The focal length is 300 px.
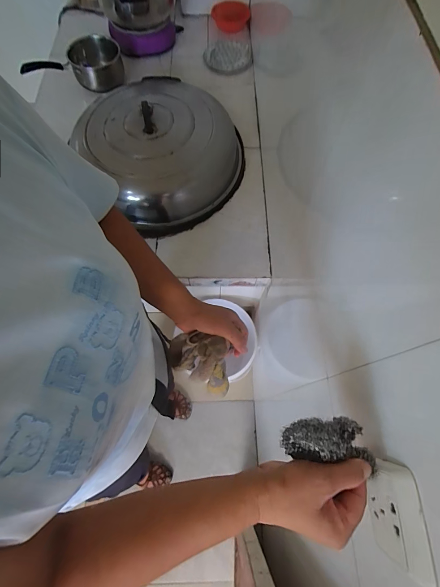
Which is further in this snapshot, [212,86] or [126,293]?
[212,86]

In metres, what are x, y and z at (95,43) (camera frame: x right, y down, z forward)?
(-0.426, -0.857, 1.025)

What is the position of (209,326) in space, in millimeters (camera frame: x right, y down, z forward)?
(-15, 50, 446)

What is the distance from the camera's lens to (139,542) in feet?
0.87

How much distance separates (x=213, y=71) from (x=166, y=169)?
0.59m

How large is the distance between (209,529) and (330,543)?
0.10 m

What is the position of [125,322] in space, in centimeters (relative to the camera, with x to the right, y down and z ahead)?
(-9.1, 2.8, 28.8)

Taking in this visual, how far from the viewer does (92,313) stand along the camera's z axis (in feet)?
0.83

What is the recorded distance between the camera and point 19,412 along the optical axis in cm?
20.1

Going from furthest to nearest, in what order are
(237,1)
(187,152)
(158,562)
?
(237,1)
(187,152)
(158,562)

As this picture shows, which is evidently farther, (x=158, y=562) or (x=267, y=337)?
(x=267, y=337)

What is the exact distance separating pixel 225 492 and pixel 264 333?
870 millimetres

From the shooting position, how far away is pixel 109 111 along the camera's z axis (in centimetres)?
90.3

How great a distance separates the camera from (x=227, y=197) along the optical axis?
96.9 centimetres

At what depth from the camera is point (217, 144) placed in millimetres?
923

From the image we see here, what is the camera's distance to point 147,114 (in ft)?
2.83

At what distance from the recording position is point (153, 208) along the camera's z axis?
2.901ft

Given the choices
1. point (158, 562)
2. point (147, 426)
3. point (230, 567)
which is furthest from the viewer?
point (230, 567)

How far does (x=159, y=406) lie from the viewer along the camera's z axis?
18.32 inches

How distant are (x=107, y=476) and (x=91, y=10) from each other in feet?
5.30

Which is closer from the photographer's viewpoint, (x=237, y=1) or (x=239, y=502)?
(x=239, y=502)

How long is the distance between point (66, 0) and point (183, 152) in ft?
3.35

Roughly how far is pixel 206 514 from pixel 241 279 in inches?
25.90
